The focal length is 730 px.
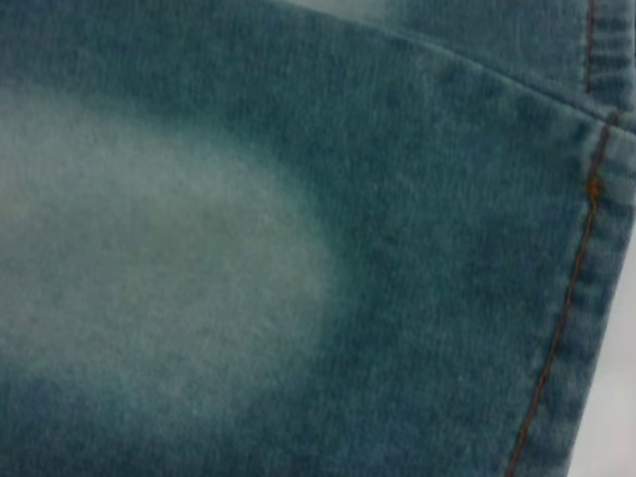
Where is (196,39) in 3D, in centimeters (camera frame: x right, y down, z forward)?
(-4.1, -6.8, 25.0)

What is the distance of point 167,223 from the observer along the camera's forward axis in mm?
243

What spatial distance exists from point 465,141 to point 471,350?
2.69 inches

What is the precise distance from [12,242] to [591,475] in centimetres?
19.5

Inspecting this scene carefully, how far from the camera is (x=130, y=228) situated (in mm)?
242

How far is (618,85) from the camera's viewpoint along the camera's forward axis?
0.861 ft

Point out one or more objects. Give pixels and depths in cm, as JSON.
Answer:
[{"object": "stitched hem", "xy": [577, 304], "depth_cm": 23.6}]

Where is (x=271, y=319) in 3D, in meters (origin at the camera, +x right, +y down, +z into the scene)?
(-0.015, 0.026, 0.234)

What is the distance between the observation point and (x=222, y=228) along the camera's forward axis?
24.4cm

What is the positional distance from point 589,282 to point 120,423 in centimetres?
15.3

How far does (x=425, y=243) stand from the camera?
24.1cm

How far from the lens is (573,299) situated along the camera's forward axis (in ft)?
0.777

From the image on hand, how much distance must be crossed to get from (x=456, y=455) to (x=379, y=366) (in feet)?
0.113

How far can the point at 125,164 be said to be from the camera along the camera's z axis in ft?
0.812

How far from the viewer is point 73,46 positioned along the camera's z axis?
252 mm
